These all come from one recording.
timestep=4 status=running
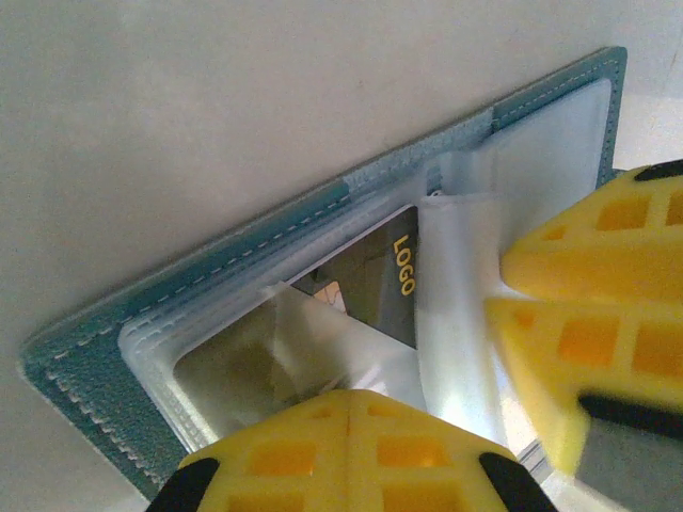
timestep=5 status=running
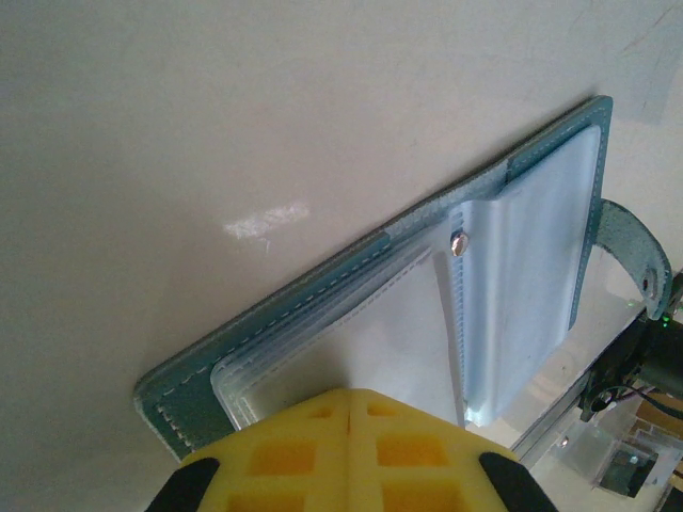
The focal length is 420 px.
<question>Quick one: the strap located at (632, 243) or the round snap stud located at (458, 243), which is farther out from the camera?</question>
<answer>the strap</answer>
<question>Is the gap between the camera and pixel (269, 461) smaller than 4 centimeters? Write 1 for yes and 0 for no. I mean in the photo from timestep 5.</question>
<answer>0</answer>
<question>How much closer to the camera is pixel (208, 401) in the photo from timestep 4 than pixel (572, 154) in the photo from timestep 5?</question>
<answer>6.0 centimeters</answer>
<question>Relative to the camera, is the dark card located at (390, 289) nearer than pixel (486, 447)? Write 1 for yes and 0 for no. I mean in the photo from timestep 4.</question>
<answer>0</answer>
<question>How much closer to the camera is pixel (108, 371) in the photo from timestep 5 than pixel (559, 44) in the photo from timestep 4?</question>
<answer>4.0 centimeters</answer>
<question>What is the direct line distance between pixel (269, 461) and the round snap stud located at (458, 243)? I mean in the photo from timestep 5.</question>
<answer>6.7 centimeters</answer>
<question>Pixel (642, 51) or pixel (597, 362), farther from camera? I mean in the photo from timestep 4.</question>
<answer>pixel (642, 51)</answer>
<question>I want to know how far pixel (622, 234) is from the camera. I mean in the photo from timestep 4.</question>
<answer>8.9 centimeters</answer>
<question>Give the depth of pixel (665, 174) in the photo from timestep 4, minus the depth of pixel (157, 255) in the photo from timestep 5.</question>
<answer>3.3 centimeters</answer>
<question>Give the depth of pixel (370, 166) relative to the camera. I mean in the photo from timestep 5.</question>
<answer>8.3 centimeters</answer>
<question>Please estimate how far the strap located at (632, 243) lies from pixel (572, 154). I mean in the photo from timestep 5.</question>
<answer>5.6 centimeters</answer>
